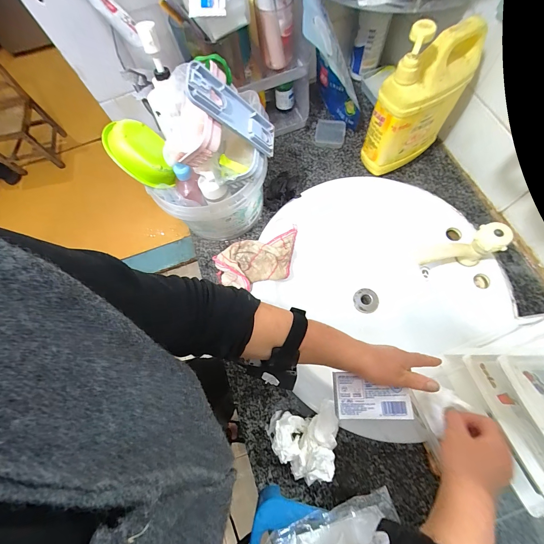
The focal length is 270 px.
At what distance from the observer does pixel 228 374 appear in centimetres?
48.7

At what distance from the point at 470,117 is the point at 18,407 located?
74.3 centimetres

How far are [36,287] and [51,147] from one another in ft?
8.05

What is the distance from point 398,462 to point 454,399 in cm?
13.9

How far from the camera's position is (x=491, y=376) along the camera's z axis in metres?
0.35

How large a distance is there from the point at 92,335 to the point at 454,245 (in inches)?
21.59

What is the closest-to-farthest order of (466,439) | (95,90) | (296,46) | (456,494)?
(456,494) → (466,439) → (296,46) → (95,90)

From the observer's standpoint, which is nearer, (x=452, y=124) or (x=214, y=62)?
(x=214, y=62)

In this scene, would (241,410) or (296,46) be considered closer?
(241,410)

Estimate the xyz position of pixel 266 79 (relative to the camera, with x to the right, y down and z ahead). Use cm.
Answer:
(-1.1, -36.6, 51.4)

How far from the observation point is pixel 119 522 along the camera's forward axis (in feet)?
0.43

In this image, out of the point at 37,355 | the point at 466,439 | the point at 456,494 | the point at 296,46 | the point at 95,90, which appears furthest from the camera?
the point at 95,90

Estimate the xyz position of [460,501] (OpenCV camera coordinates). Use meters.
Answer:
(0.186, 0.227, 0.272)

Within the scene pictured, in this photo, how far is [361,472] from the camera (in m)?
0.42

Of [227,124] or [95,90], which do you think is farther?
[95,90]

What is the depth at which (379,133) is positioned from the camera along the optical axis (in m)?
0.49

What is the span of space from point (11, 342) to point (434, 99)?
1.867ft

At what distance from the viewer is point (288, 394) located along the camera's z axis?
0.47 metres

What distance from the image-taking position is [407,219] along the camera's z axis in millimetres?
592

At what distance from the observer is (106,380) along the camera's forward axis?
17.1 cm

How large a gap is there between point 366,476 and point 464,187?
1.874ft

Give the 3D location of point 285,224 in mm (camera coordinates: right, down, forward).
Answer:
(29, -102, 580)

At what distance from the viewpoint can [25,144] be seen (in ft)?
5.39
